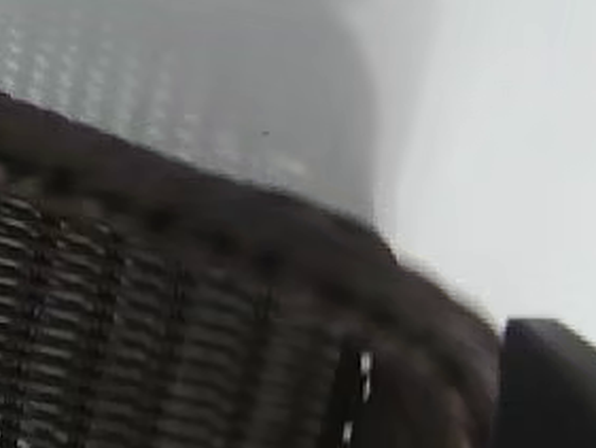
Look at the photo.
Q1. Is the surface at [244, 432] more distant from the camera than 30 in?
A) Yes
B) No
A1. B)

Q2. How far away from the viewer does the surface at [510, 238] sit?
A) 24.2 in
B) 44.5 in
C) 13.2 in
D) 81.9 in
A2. C)

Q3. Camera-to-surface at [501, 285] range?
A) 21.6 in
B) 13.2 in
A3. B)

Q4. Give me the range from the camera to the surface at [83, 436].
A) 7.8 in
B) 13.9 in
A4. B)

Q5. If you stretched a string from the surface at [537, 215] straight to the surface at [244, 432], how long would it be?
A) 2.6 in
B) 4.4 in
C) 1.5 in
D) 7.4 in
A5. B)

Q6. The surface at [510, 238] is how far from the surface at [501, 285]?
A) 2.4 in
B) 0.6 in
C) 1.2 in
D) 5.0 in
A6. B)

